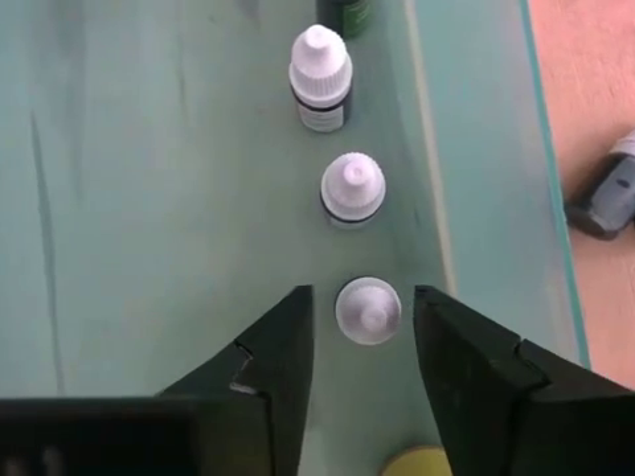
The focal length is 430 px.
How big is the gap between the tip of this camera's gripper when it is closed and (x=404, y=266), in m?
0.042

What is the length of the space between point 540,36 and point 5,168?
19.8cm

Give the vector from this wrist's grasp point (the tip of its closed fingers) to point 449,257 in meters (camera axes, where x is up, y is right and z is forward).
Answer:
(0.011, 0.031, 0.038)

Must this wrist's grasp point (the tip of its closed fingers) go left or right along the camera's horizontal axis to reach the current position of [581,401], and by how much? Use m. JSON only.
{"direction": "right", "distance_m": 0.017}

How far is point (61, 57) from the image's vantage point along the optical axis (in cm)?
15.9

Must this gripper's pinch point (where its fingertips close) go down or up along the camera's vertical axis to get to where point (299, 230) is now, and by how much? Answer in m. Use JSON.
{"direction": "up", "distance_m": 0.020}

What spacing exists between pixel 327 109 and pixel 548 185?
3.23 inches

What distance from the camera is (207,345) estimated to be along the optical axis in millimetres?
149

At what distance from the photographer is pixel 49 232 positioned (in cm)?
15.4

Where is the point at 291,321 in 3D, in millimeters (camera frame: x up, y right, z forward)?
(-16, -5, 83)

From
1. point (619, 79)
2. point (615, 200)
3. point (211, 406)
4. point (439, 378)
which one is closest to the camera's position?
point (211, 406)

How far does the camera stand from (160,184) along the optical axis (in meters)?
0.154

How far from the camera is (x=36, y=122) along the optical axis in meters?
0.157

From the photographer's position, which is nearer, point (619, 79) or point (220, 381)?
point (220, 381)

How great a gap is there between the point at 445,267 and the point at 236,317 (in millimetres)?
74

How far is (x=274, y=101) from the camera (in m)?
0.153

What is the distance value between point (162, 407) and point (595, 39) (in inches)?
7.14

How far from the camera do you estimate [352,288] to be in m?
0.111

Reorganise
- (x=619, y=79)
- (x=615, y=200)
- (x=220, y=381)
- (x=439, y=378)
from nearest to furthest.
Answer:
(x=220, y=381), (x=439, y=378), (x=615, y=200), (x=619, y=79)

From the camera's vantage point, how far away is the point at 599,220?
0.129 metres

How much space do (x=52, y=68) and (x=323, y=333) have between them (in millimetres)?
138

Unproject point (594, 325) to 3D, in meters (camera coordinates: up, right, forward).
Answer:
(-0.030, 0.094, 0.143)

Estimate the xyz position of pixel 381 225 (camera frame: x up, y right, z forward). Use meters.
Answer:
(0.004, 0.022, 0.148)

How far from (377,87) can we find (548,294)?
9.3 centimetres

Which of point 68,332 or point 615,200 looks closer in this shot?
point 615,200

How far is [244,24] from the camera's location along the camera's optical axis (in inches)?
6.14

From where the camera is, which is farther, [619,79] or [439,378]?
[619,79]
